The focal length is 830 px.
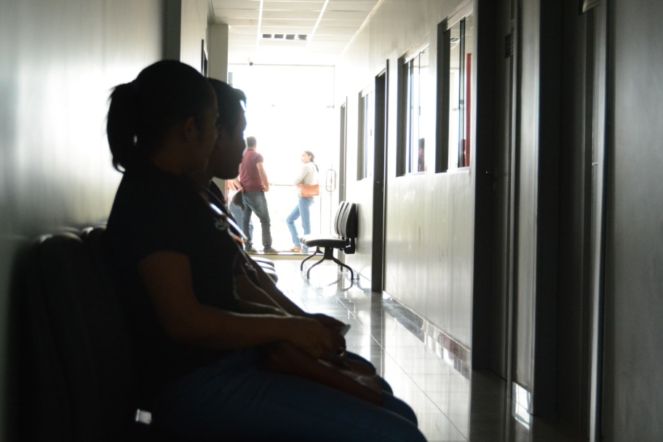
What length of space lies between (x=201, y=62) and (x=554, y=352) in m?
5.14

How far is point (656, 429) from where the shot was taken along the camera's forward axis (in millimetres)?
2979

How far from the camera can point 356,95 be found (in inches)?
449

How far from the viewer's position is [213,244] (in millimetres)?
1858

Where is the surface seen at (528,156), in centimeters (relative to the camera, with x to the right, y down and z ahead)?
(102, -33, 433)

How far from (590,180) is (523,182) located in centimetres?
58

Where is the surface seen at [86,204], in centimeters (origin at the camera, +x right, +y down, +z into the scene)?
(-77, -5, 258)

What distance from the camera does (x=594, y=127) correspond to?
3.81 metres

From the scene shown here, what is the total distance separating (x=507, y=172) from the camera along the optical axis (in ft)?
16.2

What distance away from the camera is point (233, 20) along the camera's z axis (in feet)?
36.5

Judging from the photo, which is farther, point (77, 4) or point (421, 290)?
point (421, 290)

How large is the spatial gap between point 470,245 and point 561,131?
1.37 meters

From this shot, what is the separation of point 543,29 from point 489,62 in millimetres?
1117

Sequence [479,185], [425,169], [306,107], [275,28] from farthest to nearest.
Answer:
[306,107] > [275,28] > [425,169] > [479,185]

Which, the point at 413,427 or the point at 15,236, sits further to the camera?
the point at 413,427

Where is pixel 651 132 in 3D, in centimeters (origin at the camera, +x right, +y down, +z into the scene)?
(114, -31, 301)

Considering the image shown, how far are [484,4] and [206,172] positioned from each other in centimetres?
300

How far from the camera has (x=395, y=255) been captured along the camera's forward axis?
8325mm

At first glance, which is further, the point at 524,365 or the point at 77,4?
the point at 524,365

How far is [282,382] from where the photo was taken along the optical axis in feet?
5.97

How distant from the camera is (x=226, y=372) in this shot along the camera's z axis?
180 centimetres

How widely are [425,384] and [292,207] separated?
35.9 ft

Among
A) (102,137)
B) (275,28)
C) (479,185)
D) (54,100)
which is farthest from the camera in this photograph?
(275,28)
